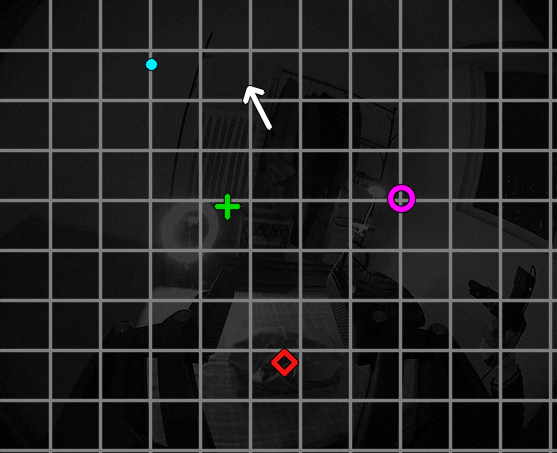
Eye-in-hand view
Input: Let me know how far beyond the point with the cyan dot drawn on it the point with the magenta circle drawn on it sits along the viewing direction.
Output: 0.60 m, approximately.
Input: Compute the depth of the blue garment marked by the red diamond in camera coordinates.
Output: 0.52 m or so.
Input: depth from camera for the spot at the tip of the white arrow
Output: 1.16 m or so.
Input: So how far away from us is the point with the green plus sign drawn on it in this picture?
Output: 1.31 m, roughly.
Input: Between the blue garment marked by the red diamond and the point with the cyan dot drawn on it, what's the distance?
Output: Around 2.03 m.
